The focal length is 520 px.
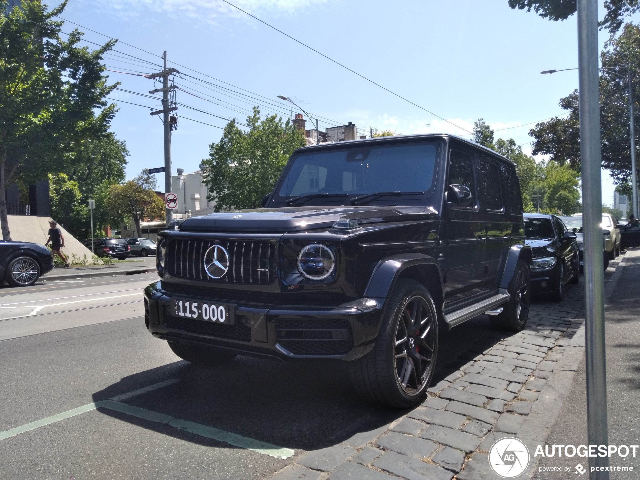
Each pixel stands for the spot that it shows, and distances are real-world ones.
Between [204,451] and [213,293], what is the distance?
41.3 inches

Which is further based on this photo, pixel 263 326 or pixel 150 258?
pixel 150 258

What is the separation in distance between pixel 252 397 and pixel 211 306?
0.89 m

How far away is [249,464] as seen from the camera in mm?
2799

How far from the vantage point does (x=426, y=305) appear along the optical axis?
379 centimetres

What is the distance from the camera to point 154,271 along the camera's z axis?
18.9 meters

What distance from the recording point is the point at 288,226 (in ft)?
11.0

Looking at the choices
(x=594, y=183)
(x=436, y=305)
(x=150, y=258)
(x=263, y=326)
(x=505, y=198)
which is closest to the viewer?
(x=594, y=183)

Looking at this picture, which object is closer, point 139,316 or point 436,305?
point 436,305

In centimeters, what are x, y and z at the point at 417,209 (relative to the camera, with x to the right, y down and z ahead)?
(78, -25, 417)

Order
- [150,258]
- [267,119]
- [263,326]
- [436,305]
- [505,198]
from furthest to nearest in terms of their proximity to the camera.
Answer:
1. [267,119]
2. [150,258]
3. [505,198]
4. [436,305]
5. [263,326]

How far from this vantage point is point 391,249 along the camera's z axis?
3578 mm

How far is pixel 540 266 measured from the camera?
832 cm

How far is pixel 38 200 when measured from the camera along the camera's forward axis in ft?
76.1

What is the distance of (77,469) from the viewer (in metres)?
2.76

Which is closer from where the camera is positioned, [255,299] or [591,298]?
[591,298]

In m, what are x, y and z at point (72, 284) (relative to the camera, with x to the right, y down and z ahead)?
(-6.57, 1.17, 13.80)

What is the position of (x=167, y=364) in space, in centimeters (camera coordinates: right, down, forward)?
(-143, 116, 485)

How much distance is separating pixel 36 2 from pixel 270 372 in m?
18.0

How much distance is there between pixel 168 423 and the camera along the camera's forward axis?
3.35 metres

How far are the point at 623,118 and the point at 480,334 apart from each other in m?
31.1

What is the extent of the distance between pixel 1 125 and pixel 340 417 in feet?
57.2

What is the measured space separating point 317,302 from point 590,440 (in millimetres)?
1653
